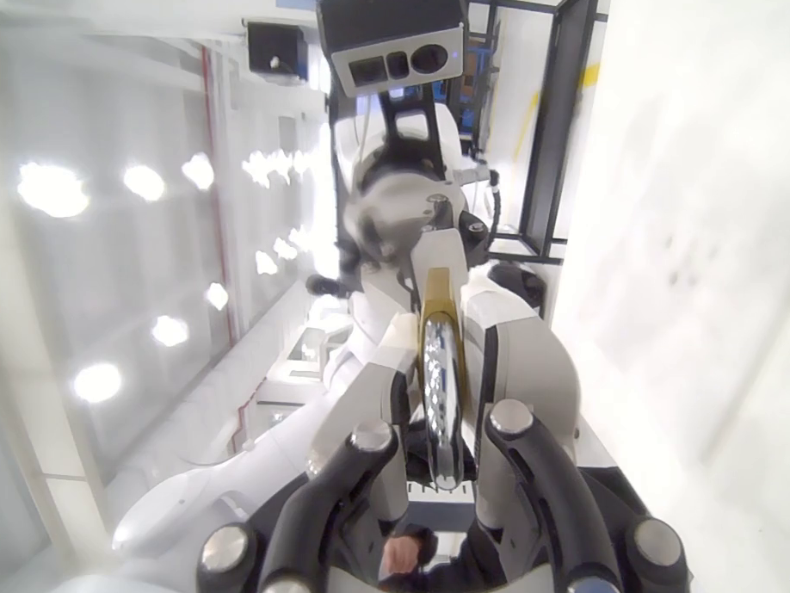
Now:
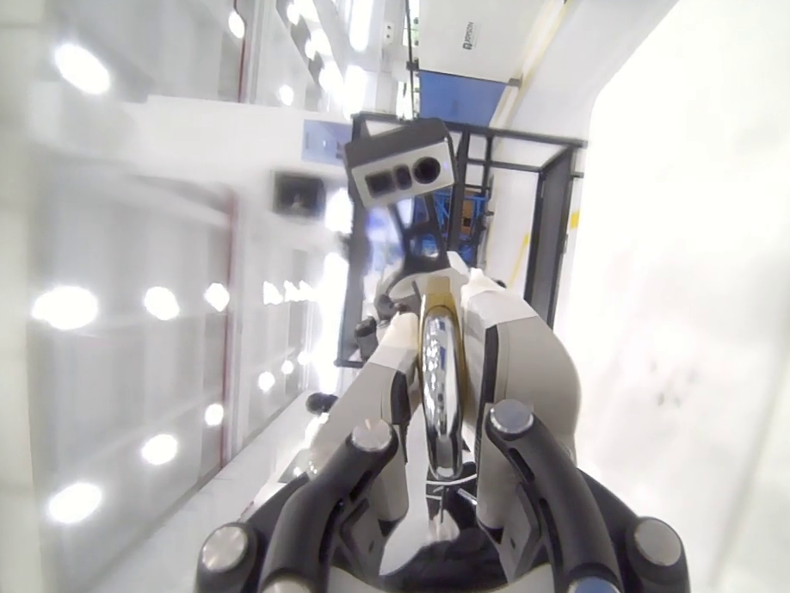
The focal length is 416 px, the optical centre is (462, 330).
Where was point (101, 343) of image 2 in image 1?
[91, 227]
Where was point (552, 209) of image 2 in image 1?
[568, 61]
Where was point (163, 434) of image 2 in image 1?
[169, 316]
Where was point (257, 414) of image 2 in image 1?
[260, 295]
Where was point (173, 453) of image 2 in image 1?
[183, 334]
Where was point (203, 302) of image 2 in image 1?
[187, 180]
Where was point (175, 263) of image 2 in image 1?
[152, 134]
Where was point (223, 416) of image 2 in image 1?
[226, 297]
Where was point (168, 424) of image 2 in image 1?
[173, 307]
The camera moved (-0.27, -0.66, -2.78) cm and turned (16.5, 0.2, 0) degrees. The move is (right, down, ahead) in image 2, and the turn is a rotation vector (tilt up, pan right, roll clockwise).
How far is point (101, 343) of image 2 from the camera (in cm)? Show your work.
Match in image 1: (91, 227)
Lens distortion: too large to triangulate
Depth ≈ 340.7 cm
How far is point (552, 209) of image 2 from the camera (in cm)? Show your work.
Match in image 1: (568, 61)
Lens distortion: small
Without the rotation = (568, 61) rotated by (-16.5, -0.2, 0) degrees = (553, 208)
Parallax in x = 553 - 552 = 1 px, too small to triangulate
Depth ≈ 146.9 cm
